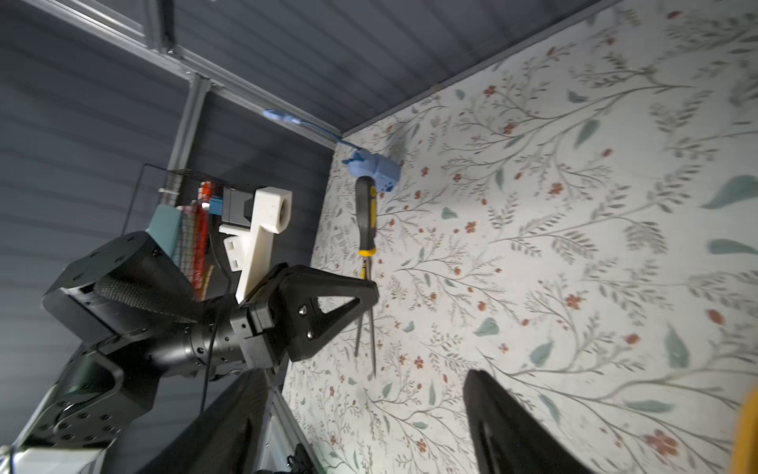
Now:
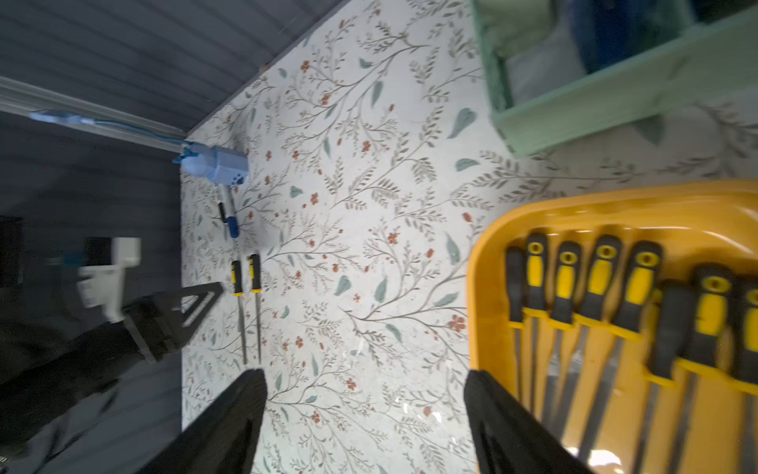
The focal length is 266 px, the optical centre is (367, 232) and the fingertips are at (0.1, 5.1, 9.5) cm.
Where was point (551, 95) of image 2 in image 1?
out of view
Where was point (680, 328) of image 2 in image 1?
out of view
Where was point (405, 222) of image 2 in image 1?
[598, 289]
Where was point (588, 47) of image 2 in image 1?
out of view
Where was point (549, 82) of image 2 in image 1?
out of view
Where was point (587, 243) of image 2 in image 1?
out of view
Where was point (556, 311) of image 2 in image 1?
out of view
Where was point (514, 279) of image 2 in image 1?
out of view
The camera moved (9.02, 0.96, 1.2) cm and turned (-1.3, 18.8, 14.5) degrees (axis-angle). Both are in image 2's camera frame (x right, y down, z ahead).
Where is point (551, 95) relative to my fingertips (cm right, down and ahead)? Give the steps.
Match in image 1: out of view, so can't triangulate
Estimated depth ~ 15.1 cm
Right of the camera ~ 10.5 cm
Down from the camera ~ -7.3 cm
From the fingertips = (right, down, depth) - fingertips = (10.5, -7.3, 15.1) - (0.1, 5.1, 9.5) = (10.4, -12.4, 5.6) cm
Is that point where the fingertips would close? no
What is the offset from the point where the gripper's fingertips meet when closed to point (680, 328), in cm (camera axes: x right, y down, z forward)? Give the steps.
Match in image 1: out of view, so can't triangulate
Estimated depth ~ 16.2 cm
Right of the camera ~ 19.2 cm
Down from the camera ~ 5.5 cm
From the fingertips = (right, down, depth) - fingertips = (19.2, 5.5, 16.2) - (0.1, 5.1, 9.5) = (19.1, 0.4, 6.7) cm
Is that point where the fingertips would close? no
